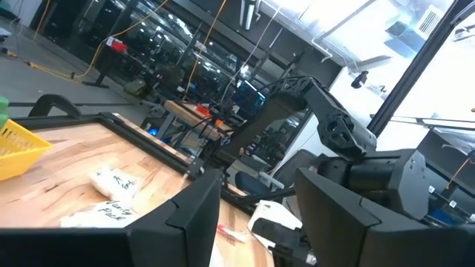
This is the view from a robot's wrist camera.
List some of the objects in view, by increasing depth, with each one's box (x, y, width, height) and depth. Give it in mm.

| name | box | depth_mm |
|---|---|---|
| white plastic packet | [60, 201, 80, 27] | 351 |
| yellow plastic basket | [0, 119, 52, 61] | 367 |
| wooden workbench | [0, 124, 273, 143] | 387 |
| white plastic packet | [90, 167, 51, 38] | 428 |
| wooden workbench | [163, 100, 68, 40] | 2017 |
| black office chair | [235, 149, 82, 46] | 2434 |

